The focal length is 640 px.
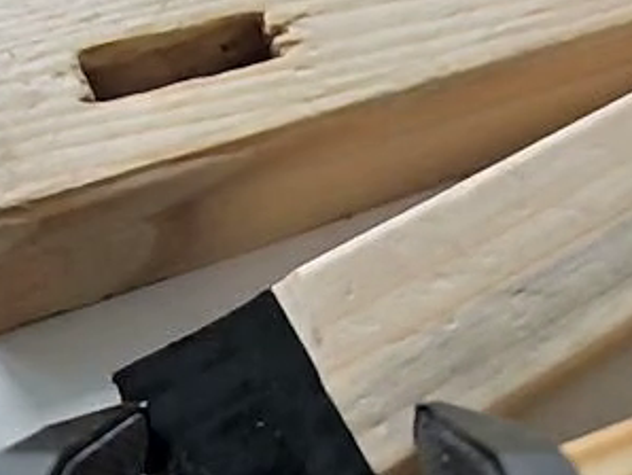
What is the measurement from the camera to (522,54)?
12.9 cm

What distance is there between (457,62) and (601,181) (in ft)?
0.109

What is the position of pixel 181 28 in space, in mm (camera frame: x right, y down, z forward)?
(-24, -36, 125)

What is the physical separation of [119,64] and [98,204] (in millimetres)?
30

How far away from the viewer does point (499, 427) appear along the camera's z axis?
8.3cm

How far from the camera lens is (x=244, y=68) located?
0.121m

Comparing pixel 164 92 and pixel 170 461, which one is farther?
pixel 164 92

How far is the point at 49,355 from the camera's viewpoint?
4.41 inches

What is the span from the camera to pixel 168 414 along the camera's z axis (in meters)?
0.092

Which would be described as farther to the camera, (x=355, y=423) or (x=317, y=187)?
(x=317, y=187)

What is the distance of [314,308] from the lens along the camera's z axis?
0.330ft

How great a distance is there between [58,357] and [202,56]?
0.061 metres

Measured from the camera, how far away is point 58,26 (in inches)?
4.78

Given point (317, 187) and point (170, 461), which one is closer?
point (170, 461)

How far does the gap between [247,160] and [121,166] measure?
21mm

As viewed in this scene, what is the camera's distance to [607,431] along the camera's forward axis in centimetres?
9.2

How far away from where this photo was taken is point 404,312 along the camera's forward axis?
0.102 meters

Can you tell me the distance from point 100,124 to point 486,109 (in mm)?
72

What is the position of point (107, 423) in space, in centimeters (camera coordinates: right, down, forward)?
(-2.9, 2.5, 8.5)

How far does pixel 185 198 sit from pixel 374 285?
1.39 inches

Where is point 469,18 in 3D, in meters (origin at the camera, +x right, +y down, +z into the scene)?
(0.029, -0.040, 0.133)
